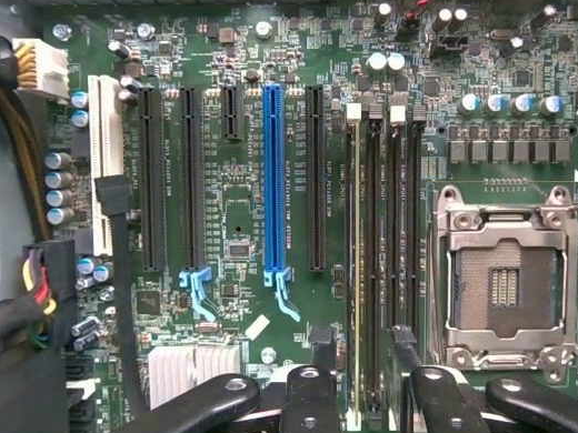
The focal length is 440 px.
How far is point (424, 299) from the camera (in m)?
0.226
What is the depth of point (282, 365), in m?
0.228
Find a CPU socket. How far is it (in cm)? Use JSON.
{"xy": [506, 260], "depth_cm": 22.3}
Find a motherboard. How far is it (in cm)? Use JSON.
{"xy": [304, 150], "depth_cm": 22.3}
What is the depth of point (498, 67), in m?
0.220
